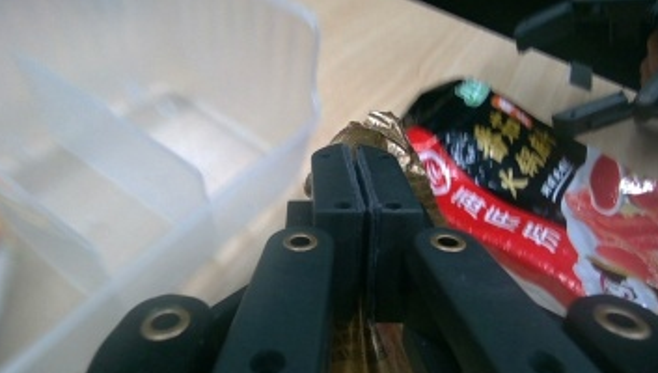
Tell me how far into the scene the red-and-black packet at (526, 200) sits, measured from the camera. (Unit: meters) 0.244
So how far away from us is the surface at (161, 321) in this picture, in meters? 0.061
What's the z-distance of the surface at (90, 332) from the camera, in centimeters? 14.6
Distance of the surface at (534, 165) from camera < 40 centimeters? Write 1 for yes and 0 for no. 1
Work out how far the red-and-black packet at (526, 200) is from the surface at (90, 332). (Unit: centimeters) 23.3
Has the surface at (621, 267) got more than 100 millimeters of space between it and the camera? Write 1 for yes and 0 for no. 1
